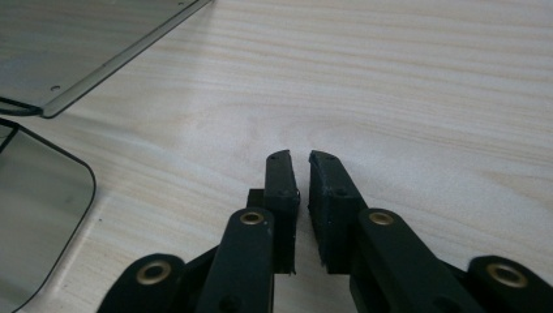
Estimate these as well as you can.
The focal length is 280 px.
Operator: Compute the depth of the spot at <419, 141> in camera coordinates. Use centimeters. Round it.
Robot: 12 cm
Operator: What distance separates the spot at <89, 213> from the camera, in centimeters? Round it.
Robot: 12 cm
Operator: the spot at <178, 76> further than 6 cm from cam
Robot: yes
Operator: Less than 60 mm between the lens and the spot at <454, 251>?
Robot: no
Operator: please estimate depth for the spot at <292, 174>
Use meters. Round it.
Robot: 0.08 m
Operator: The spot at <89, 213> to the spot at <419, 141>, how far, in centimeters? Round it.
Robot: 14 cm
